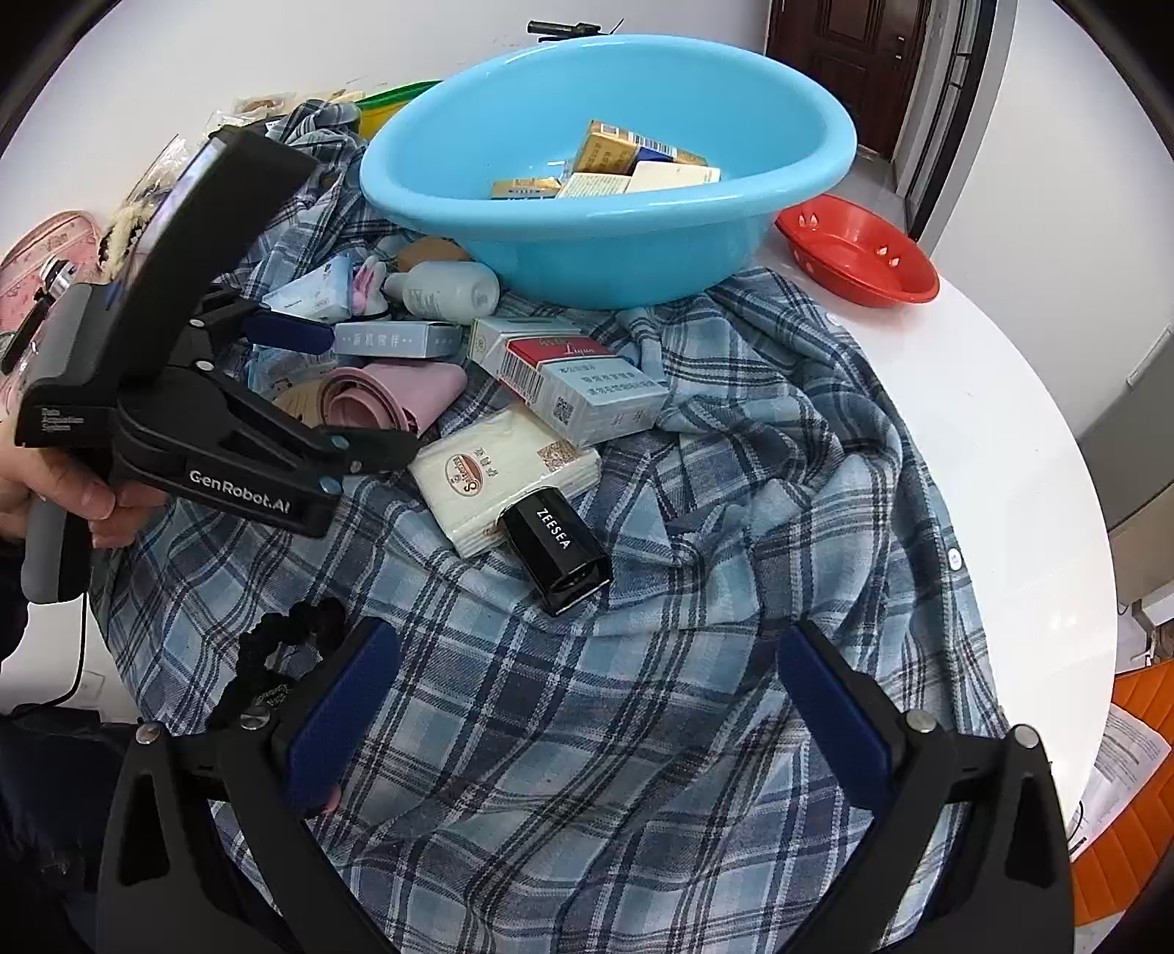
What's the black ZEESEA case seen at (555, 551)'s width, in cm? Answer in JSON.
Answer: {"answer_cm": 2.9}
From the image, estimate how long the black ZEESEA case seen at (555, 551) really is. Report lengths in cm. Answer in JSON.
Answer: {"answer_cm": 4.9}
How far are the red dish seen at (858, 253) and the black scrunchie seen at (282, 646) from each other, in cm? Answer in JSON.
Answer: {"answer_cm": 51.8}
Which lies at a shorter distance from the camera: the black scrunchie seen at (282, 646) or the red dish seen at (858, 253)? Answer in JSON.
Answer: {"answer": "black scrunchie"}
